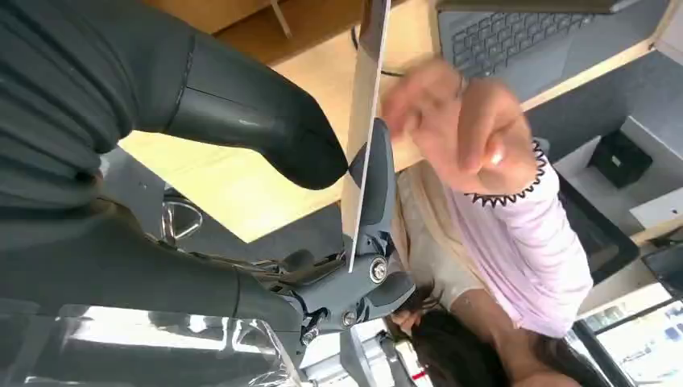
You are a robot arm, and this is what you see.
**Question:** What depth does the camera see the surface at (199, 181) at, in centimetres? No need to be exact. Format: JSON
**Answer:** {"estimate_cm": 48}

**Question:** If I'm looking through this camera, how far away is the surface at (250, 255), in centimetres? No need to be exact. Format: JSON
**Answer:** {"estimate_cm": 220}

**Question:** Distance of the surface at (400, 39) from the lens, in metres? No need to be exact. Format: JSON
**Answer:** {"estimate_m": 0.42}

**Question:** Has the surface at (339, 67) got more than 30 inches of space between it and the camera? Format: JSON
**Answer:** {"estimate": false}

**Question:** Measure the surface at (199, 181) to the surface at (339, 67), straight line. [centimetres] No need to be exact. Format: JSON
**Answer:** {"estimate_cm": 25}

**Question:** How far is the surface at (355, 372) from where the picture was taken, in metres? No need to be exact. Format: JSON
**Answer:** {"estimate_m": 3.35}

